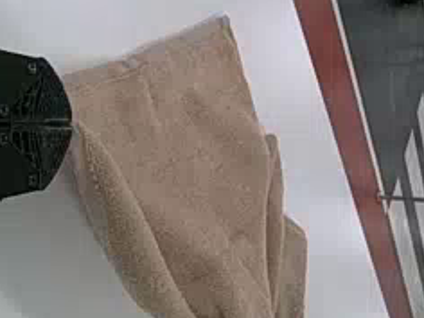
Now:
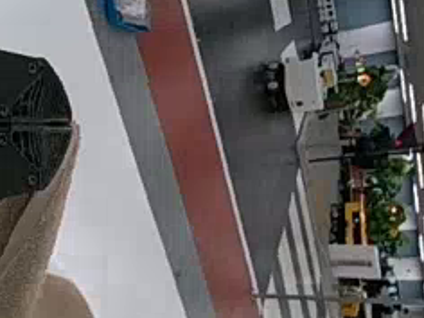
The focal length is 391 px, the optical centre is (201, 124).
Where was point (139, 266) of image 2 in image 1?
[319, 166]
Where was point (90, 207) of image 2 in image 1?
[280, 110]
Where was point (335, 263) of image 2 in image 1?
out of view
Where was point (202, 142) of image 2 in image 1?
[326, 43]
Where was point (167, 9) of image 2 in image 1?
out of view
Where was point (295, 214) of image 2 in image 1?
out of view
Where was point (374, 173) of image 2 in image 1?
out of view
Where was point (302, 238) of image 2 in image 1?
out of view
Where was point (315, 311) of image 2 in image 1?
out of view
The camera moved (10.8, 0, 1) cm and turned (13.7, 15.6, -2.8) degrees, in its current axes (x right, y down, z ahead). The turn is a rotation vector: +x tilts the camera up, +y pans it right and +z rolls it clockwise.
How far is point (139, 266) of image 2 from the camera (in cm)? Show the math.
Match in image 1: (319, 166)
Lens distortion: small
With the camera's turn undone = (319, 166) rotated by (-13.7, -15.6, 2.8) degrees = (208, 265)
Parallax in x = 208 − 139 = 69 px
Pixels from centre = 208 − 201 = 7 px
Depth = (focal length × move right − pixels from centre × move ahead) ÷ parallax = (391 × 10.8 − 7 × 1) ÷ 69 = (4222.8 − 7) ÷ 69 = 4215.8 ÷ 69 = 61.1 cm
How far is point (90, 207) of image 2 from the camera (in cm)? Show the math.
Match in image 1: (280, 110)
Lens distortion: small
With the camera's turn undone = (280, 110) rotated by (-13.7, -15.6, 2.8) degrees = (171, 206)
Parallax in x = 171 − 90 = 81 px
Pixels from centre = 171 − 201 = -30 px
Depth = (focal length × move right − pixels from centre × move ahead) ÷ parallax = (391 × 10.8 − (-30) × 1) ÷ 81 = (4222.8 − (-30)) ÷ 81 = 4252.8 ÷ 81 = 52.5 cm
